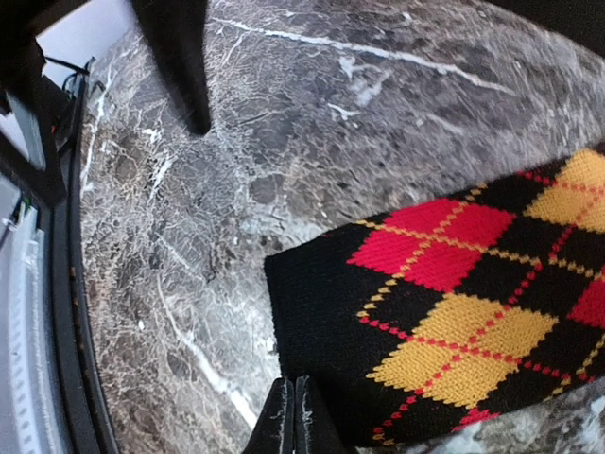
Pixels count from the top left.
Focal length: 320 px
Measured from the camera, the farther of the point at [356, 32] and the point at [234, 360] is the point at [356, 32].
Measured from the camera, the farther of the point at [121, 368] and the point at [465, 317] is the point at [121, 368].
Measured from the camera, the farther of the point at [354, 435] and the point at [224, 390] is the point at [224, 390].
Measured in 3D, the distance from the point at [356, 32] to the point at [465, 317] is 166 mm.
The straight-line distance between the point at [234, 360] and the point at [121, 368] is 69 mm.
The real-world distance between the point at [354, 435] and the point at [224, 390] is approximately 52 mm.
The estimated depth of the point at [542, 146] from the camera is 97 mm.
